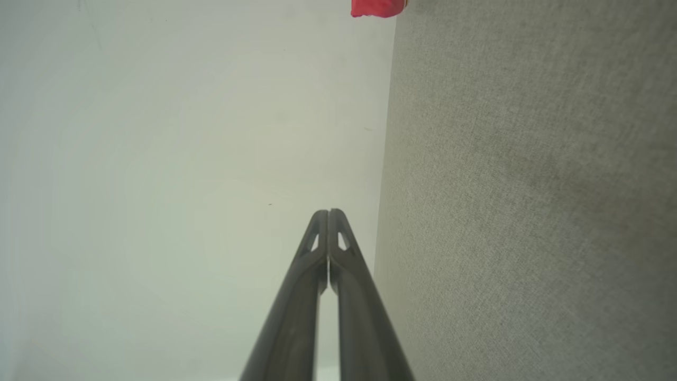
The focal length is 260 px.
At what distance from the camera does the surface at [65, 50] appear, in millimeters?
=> 385 mm
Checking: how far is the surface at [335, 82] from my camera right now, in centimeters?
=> 48.9 cm
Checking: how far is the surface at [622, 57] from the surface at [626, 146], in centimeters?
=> 3.5 cm
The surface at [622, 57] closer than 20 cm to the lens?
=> yes
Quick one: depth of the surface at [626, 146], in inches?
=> 3.9 in
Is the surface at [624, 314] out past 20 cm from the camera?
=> no
